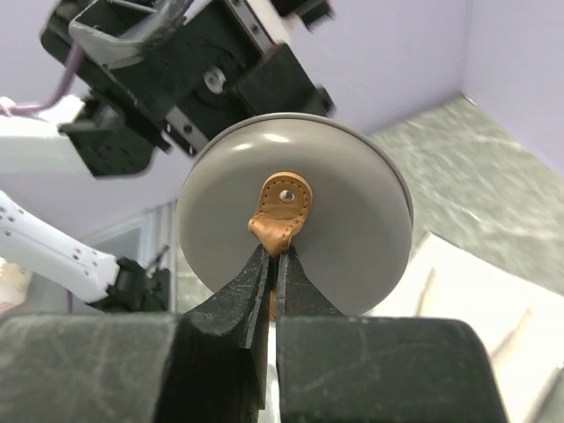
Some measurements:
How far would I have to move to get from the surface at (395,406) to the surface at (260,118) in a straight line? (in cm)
12.3
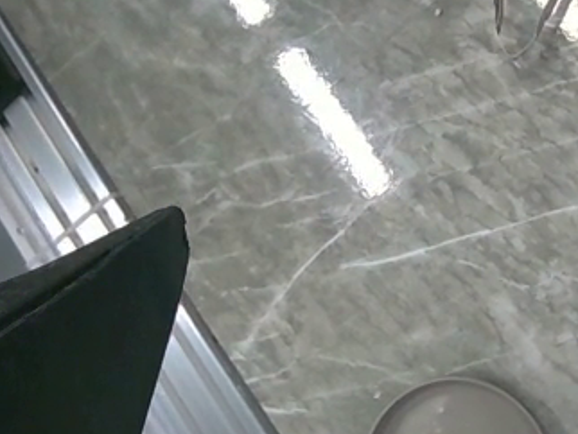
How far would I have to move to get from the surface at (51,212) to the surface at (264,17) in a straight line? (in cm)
21.7
